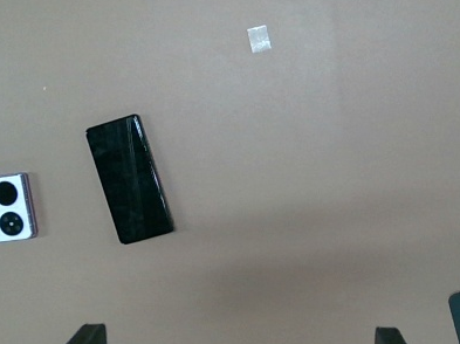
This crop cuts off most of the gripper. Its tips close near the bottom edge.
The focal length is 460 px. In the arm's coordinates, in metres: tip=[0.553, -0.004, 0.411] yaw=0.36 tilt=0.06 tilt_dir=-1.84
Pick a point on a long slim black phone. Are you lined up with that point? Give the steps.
Long slim black phone: at (132, 188)
Going straight down, the gripper lands at: (274, 169)
Offset right in the image ≈ -0.180 m
Offset up in the image ≈ -0.021 m
Image right, in the arm's axes = (cos(yaw), sin(yaw)) = (cos(0.36), sin(0.36)) = (0.936, 0.352)
Image up, in the arm's axes = (-sin(yaw), cos(yaw)) = (-0.352, 0.936)
Move = offset right × image right + offset up × image up = -0.180 × (0.936, 0.352) + (-0.021) × (-0.352, 0.936) = (-0.161, -0.083) m
Target = tip + move = (0.553, -0.004) + (-0.161, -0.083) = (0.392, -0.087) m
Length of the move = √((-0.161)² + (-0.083)²) = 0.181 m
Lined up (within 0.02 m)? 0.181 ≥ 0.02, so no
